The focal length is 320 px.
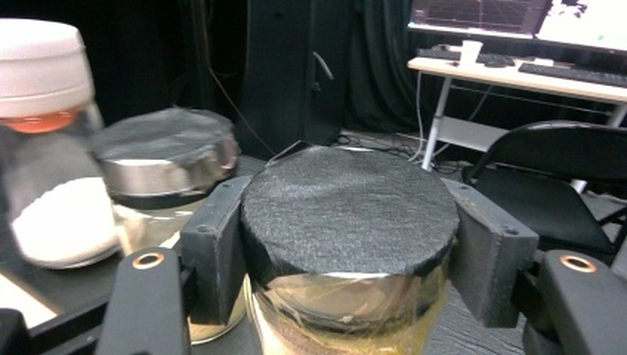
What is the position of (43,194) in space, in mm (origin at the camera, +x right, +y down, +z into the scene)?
(-146, 9, 173)

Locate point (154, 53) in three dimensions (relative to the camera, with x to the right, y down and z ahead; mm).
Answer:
(-698, -544, 1411)

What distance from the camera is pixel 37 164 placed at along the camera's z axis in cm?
16.5

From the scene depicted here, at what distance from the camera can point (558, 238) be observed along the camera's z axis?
0.931 metres

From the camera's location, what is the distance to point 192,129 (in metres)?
0.133

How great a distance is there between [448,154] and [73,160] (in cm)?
223.9

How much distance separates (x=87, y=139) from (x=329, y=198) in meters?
0.162

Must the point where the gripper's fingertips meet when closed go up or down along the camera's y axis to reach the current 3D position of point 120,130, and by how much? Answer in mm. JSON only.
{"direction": "up", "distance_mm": 26}

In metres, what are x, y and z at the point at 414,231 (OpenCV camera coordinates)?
(0.023, 0.012, 0.073)

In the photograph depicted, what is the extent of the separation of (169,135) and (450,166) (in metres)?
2.258

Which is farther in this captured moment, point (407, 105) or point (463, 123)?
point (407, 105)

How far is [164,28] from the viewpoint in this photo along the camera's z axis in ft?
4.674

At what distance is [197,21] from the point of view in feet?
4.423

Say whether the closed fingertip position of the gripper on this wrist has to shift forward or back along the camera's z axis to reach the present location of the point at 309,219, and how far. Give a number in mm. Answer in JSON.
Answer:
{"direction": "back", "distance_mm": 35}

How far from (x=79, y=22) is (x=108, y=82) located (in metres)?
0.221

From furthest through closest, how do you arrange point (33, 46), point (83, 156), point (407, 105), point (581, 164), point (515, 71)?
point (407, 105), point (515, 71), point (581, 164), point (83, 156), point (33, 46)

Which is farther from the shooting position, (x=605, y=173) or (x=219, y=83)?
(x=219, y=83)

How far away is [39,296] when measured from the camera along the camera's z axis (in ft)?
0.605

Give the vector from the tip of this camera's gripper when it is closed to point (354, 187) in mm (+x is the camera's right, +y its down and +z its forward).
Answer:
(2, -4, -24)

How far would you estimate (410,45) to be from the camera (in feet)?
6.408

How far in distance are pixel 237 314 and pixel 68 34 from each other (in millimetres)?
167

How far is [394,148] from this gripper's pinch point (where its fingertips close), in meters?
2.277

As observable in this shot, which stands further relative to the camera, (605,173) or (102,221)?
(605,173)

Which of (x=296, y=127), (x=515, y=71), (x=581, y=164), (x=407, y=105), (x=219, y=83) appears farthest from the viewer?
(x=407, y=105)

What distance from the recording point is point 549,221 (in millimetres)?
988

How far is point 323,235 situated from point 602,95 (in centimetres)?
155.1

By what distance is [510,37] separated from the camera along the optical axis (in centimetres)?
155.9
